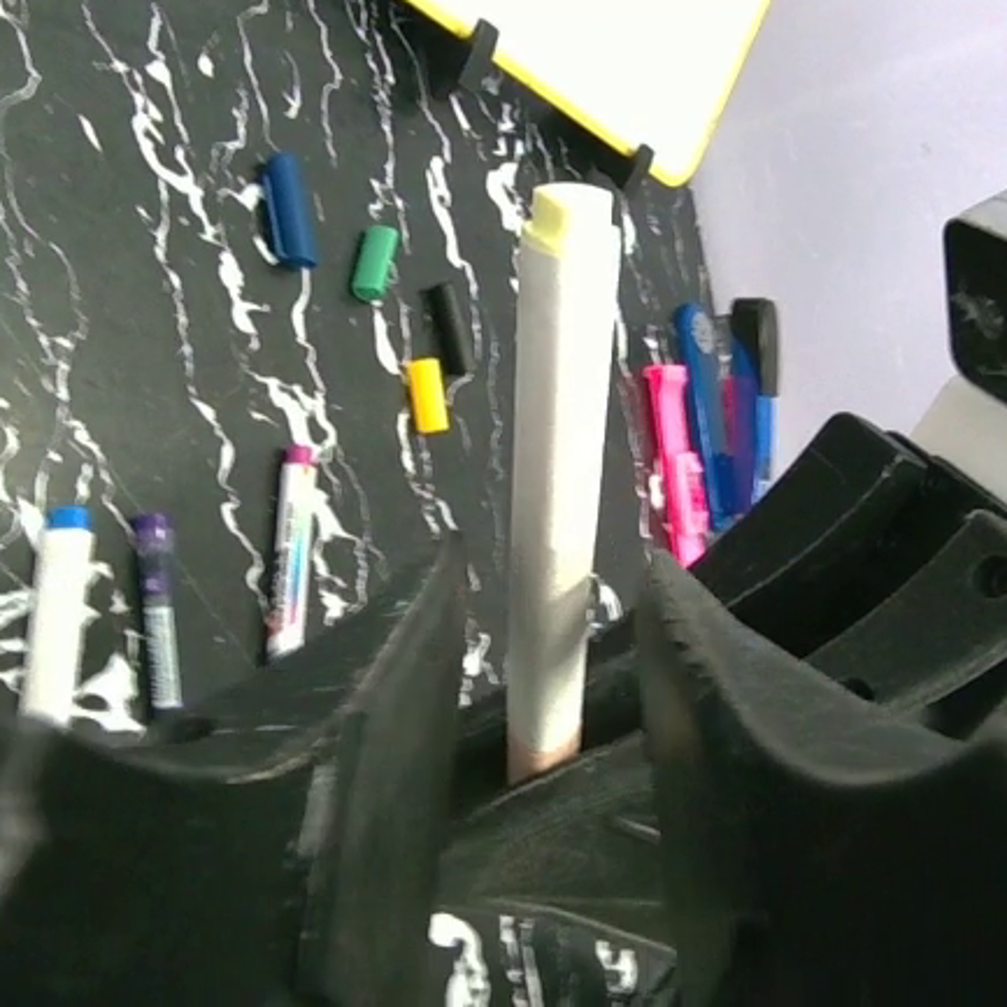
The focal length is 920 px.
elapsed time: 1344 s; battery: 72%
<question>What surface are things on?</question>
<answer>A black surface with white marble-like veins.</answer>
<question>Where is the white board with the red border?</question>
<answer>Its border is yellow; it's at the top.</answer>
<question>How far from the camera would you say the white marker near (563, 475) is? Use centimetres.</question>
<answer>12.9 centimetres.</answer>
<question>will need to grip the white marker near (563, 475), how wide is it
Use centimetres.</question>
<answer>1.3 centimetres.</answer>
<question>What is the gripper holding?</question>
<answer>It doesn't clearly hold anything; its fingers are open around a white marker.</answer>
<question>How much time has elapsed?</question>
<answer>The elapsed time is 1344 s.</answer>
